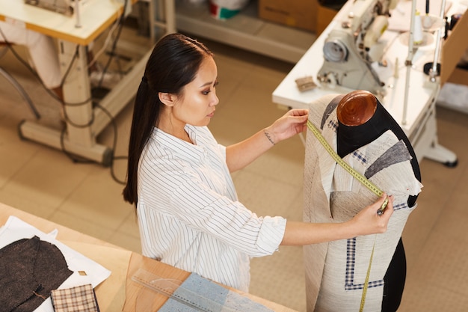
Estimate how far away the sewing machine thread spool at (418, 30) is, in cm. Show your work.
Endpoints: (418, 11), (418, 45)
Physical span ≈ 13.1 cm
Span in pixels = 45 - 11 = 34 px
Focal length ≈ 690 px
Depth = focal length × physical span / span in pixels = 690 × 13.1 / 34 = 265.9 cm
